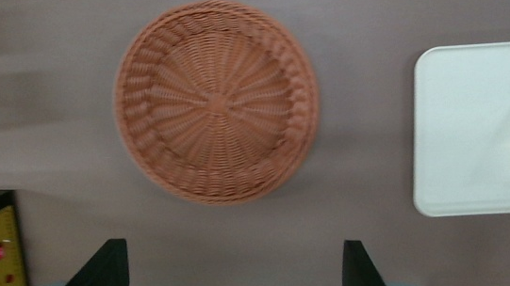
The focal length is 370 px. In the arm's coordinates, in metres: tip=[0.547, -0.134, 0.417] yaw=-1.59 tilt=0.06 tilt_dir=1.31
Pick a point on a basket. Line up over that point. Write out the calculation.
Basket: pixel (216, 92)
Spot straight below the gripper: (271, 122)
Offset right in the picture ≈ -0.083 m
Offset up in the picture ≈ 0.046 m
Picture right, in the arm's axes = (cos(yaw), sin(yaw)) = (cos(-1.59), sin(-1.59)) = (-0.019, -1.000)
Picture up, in the arm's axes = (-sin(yaw), cos(yaw)) = (1.000, -0.019)
Move = offset right · picture right + offset up · picture up = -0.083 · (-0.019, -1.000) + 0.046 · (1.000, -0.019) = (0.048, 0.082) m
Goal = tip + move = (0.547, -0.134) + (0.048, 0.082) = (0.595, -0.052) m
Length of the move = √(0.048² + 0.082²) = 0.095 m
Lined up before the move (within 0.02 m)? 0.095 ≥ 0.02, so no
